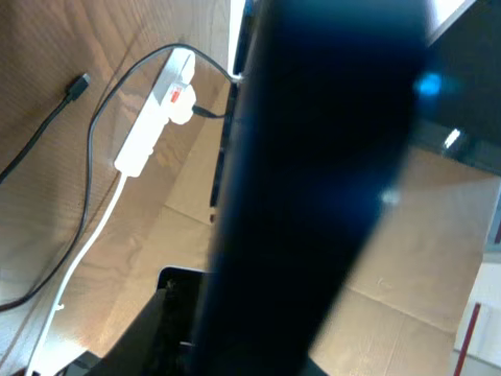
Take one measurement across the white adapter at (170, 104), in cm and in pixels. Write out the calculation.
Actual size ≈ 20.3 cm
Endpoints: (133, 176), (195, 57)
Size in the image = √((195 - 133)² + (176 - 57)²) = 134 px
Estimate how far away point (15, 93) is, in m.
0.25
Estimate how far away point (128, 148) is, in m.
0.48
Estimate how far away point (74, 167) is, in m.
0.38
